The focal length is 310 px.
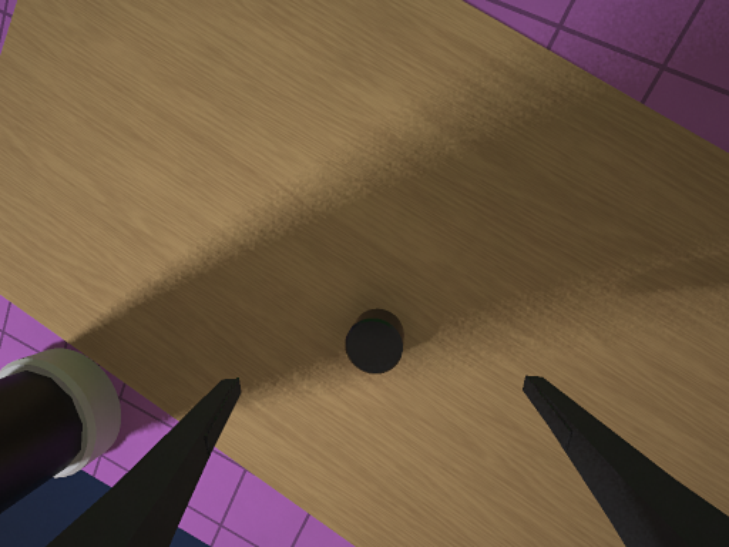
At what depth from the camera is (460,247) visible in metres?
0.178

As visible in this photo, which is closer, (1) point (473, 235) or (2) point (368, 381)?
(1) point (473, 235)

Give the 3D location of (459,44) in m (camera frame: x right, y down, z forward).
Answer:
(0.050, -0.120, 0.165)

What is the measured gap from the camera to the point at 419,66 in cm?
16.9

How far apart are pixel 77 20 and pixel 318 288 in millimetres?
225

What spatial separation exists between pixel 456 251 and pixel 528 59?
10.4 cm

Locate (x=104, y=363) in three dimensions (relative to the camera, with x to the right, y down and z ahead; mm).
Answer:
(-188, 65, 227)

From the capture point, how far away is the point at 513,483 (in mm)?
192

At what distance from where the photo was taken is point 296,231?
0.192m

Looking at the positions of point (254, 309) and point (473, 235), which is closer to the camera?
point (473, 235)

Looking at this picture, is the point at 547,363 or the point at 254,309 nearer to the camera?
the point at 547,363

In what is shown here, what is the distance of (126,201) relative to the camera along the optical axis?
0.207 meters

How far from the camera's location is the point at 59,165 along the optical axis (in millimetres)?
212

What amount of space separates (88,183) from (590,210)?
308mm

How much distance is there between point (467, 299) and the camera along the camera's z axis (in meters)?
0.182

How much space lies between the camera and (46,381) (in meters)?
0.208

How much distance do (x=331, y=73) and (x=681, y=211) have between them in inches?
7.80
